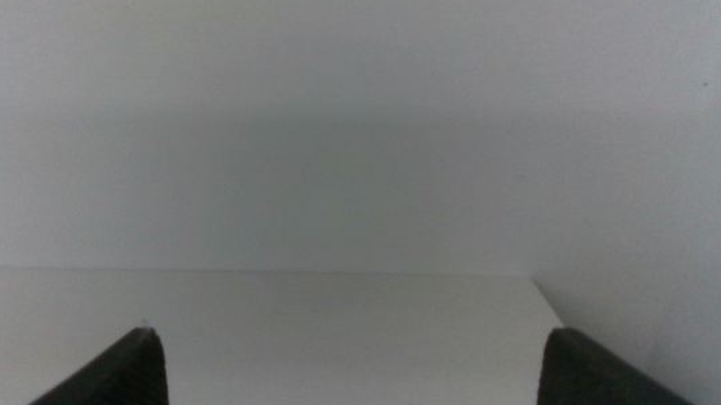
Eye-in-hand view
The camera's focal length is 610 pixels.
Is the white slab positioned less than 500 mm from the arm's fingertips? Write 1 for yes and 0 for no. 1
